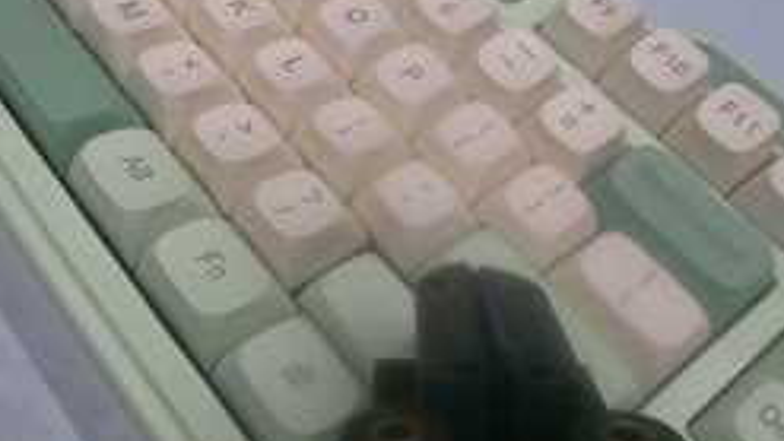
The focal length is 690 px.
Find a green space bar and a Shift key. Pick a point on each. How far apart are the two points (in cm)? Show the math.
Green space bar: pixel (49, 77), depth ≈ 12.2 cm
Shift key: pixel (655, 204), depth ≈ 12.6 cm
Difference in the image plane ≈ 11.2 cm
Depth difference = 12.6 - 12.2 = 0.4 cm
Straight-line distance = sqrt(difference in the image plane^2 + depth difference^2) = sqrt(11.2^2 + 0.4^2) = 11.2 cm
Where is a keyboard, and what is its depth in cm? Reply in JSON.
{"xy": [274, 115], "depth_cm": 12.9}
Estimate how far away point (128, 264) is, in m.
0.115
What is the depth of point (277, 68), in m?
0.131
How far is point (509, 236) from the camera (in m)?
0.123
